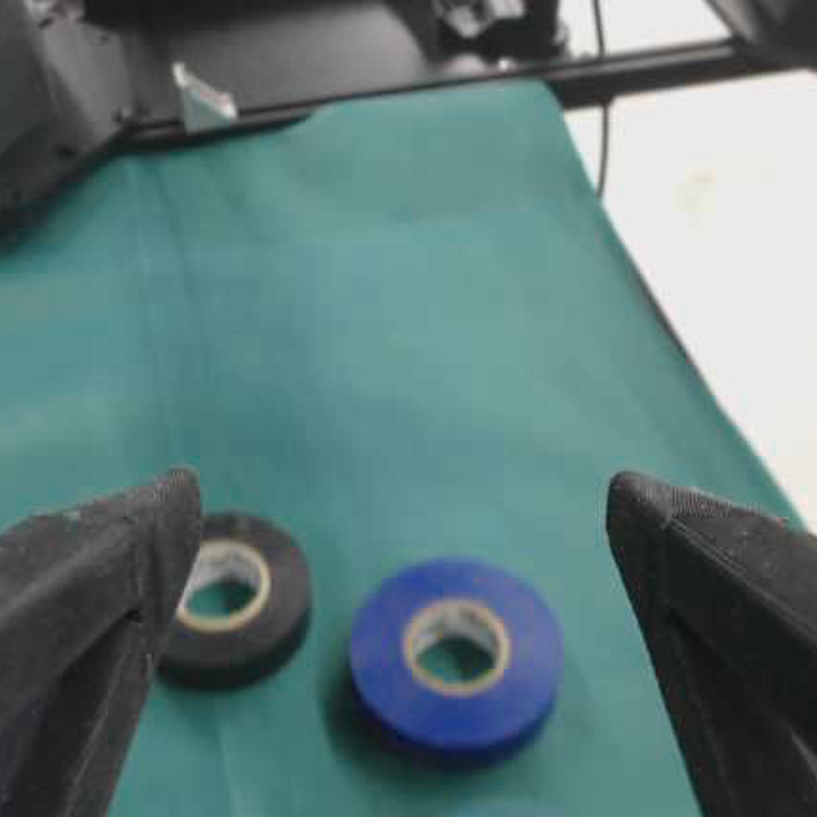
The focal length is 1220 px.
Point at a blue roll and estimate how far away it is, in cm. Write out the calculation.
Position in the image: (477, 721)
Edge pixels: (351, 633), (556, 685)
Size in the image = √((556 - 351)² + (685 - 633)²) = 211 px
Actual size ≈ 7.4 cm
Distance from the camera = focal length · actual size / size in the image = 1220 · 7.4 / 211 = 42.8 cm
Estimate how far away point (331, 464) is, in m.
0.507
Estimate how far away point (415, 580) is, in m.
0.448
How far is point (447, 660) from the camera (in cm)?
44.7
